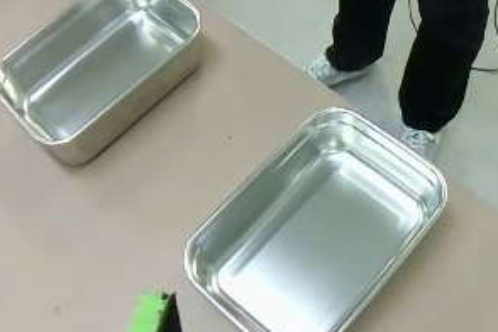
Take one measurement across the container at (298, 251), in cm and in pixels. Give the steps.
Physical span ≈ 18.7 cm
Edges: (234, 323), (394, 140)
Span in the image = √((394 − 234)² + (323 − 140)²) = 243 px
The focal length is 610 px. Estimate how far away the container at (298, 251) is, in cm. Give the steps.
Distance from the camera = focal length × physical span / span in the image = 610 × 18.7 / 243 = 46.9 cm
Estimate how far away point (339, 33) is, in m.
1.511
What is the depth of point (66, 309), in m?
0.454
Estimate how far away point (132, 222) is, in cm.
49.4
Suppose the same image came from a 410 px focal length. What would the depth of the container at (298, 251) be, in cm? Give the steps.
Distance from the camera = focal length × physical span / span in the image = 410 × 18.7 / 243 = 31.6 cm
